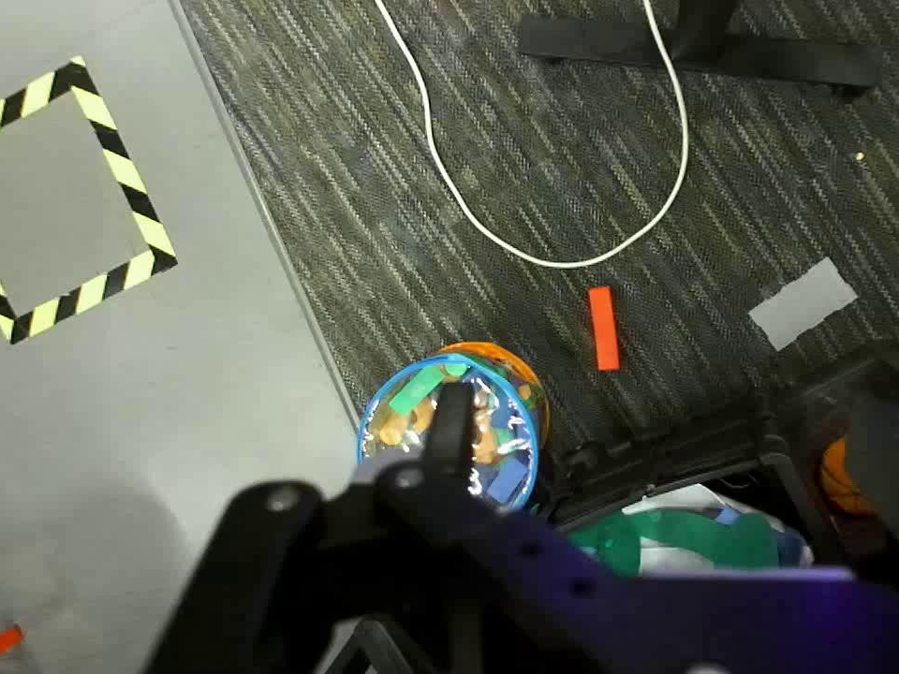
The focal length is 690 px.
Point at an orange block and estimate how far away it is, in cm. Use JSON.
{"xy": [601, 293], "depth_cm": 52.5}
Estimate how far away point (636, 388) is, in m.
0.541
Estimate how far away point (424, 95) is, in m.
0.525
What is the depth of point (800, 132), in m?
0.493
